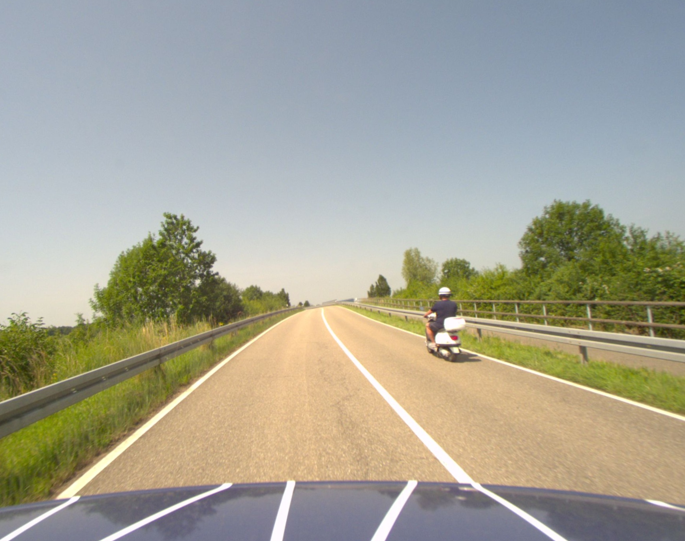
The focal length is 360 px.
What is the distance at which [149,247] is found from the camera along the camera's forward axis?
17.4m

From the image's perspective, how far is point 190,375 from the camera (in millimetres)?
6897

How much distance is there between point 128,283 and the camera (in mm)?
16026

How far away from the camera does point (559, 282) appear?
56.2 feet

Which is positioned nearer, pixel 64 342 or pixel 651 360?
pixel 651 360

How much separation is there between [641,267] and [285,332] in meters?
13.6

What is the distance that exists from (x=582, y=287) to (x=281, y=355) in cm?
1149

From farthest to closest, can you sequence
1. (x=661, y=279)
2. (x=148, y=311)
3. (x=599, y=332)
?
(x=148, y=311), (x=599, y=332), (x=661, y=279)

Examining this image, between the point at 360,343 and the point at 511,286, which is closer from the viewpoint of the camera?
the point at 360,343

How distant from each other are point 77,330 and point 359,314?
2148 centimetres

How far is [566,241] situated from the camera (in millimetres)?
18407

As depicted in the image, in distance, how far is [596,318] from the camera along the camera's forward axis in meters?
13.5

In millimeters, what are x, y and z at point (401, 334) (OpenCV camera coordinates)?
(2237, 2667, 14999)

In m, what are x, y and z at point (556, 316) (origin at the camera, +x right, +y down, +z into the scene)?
(8.24, 1.89, 15.52)

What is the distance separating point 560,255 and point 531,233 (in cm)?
310

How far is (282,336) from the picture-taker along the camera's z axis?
1563 centimetres

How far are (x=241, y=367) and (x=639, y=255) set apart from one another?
45.8ft

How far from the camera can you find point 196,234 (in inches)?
732

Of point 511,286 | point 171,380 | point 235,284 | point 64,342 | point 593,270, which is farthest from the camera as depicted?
point 235,284

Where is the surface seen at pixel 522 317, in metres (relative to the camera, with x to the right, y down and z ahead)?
(7.37, 2.04, 16.32)

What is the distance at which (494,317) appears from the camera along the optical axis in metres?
19.7

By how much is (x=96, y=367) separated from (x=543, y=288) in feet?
55.5

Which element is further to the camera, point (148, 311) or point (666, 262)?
point (148, 311)
